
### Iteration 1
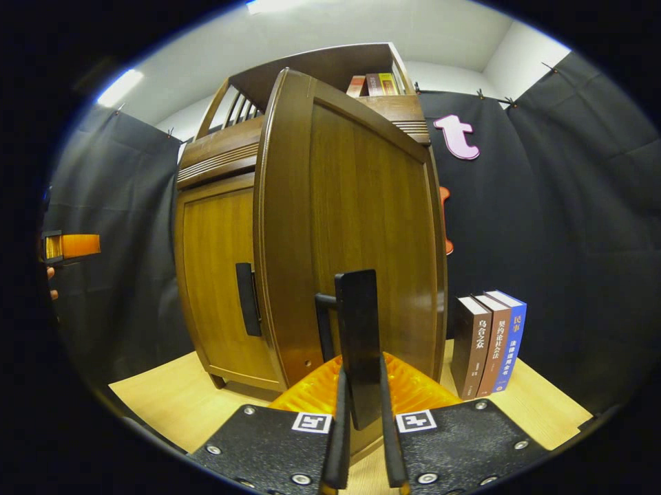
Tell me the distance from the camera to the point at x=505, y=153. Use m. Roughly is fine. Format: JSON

{"answer_m": 0.68}

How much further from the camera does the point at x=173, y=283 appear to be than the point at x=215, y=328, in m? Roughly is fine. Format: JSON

{"answer_m": 0.54}

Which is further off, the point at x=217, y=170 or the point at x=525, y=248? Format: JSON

{"answer": "point at x=525, y=248"}

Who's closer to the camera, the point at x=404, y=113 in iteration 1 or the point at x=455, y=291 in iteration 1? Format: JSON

{"answer": "point at x=404, y=113 in iteration 1"}


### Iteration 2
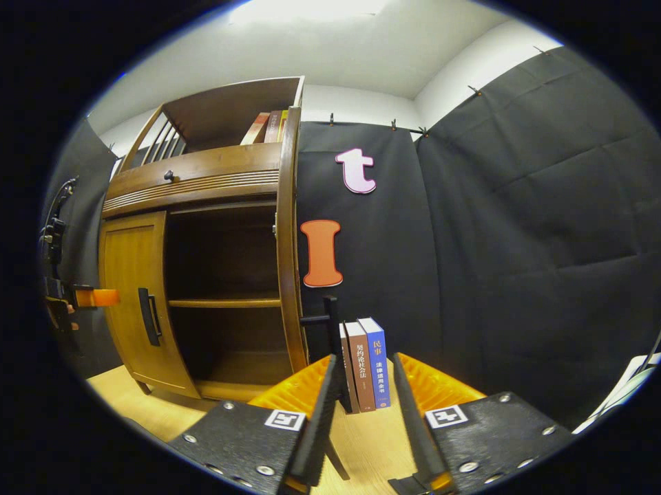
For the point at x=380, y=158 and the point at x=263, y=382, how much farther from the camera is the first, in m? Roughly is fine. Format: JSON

{"answer_m": 0.57}

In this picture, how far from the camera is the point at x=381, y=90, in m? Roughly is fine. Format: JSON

{"answer_m": 1.88}

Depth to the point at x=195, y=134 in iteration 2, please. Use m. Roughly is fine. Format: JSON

{"answer_m": 0.75}


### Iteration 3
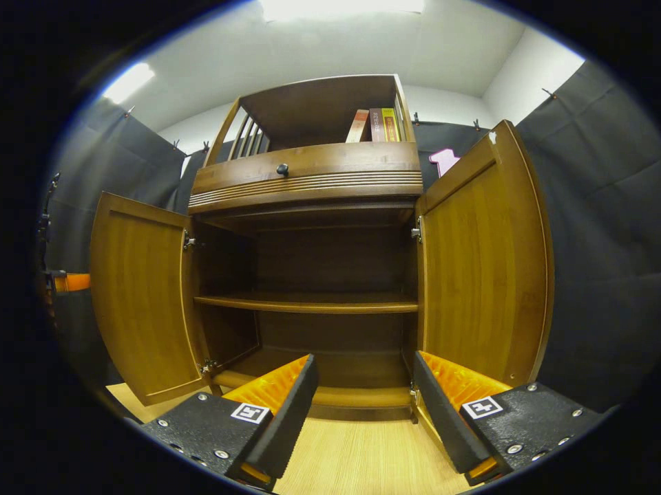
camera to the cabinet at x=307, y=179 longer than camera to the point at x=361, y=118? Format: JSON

{"answer": false}

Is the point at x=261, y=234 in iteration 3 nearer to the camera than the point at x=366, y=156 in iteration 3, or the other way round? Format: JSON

{"answer": "point at x=366, y=156 in iteration 3"}

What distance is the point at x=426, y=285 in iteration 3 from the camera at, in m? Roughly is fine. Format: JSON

{"answer_m": 0.36}

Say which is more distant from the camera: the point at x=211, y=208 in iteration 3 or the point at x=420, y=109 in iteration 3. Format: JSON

{"answer": "point at x=420, y=109 in iteration 3"}

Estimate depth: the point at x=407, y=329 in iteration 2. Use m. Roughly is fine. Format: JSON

{"answer_m": 0.87}

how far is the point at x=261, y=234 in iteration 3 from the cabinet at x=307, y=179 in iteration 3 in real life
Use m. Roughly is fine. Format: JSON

{"answer_m": 0.46}

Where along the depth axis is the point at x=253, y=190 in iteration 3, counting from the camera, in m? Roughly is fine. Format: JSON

{"answer_m": 0.44}

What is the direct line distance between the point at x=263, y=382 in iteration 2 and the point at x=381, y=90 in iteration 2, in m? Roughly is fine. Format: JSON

{"answer_m": 2.95}

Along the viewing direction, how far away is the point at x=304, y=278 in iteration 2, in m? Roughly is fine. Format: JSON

{"answer_m": 0.90}

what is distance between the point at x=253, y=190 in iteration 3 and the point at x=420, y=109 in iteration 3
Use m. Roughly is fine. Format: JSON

{"answer_m": 2.01}

